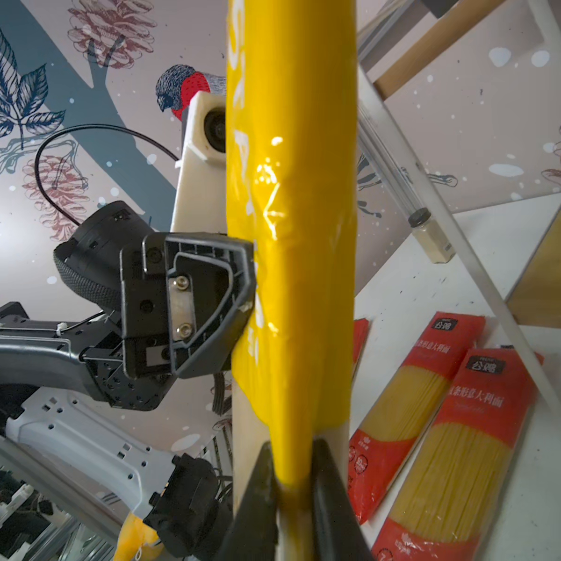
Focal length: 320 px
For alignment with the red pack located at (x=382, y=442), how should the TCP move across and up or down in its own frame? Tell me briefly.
Move the gripper 11.2cm right and 26.3cm down.
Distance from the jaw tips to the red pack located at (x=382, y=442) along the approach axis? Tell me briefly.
Roughly 20.0cm ahead of the tips.
